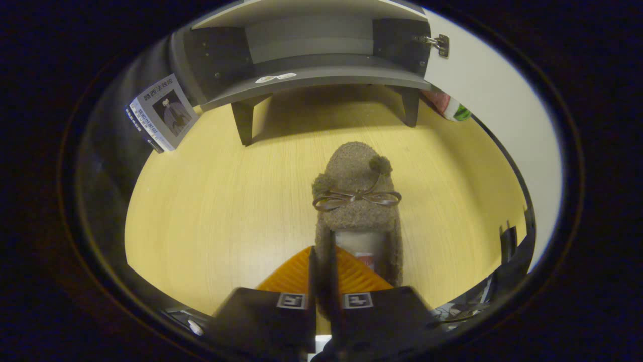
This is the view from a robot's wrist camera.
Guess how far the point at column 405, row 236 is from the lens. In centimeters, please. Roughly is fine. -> 17cm
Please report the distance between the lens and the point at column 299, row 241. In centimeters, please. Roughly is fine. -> 17cm
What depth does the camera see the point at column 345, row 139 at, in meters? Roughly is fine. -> 0.25m
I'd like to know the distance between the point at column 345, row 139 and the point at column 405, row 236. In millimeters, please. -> 183mm
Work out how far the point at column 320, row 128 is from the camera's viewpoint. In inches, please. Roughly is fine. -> 10in
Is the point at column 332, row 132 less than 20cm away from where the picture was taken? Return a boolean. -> False
